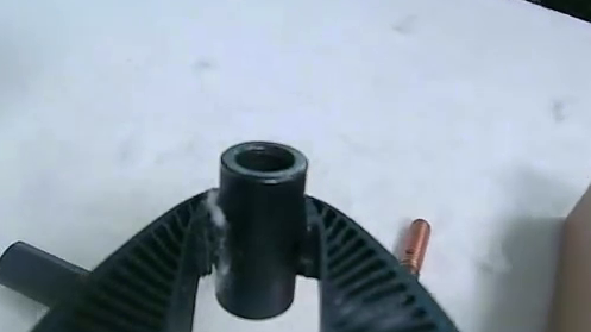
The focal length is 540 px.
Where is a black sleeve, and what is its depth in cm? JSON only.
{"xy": [263, 221], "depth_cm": 11.2}
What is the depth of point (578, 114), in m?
0.323
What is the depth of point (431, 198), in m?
0.268
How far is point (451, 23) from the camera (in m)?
0.385
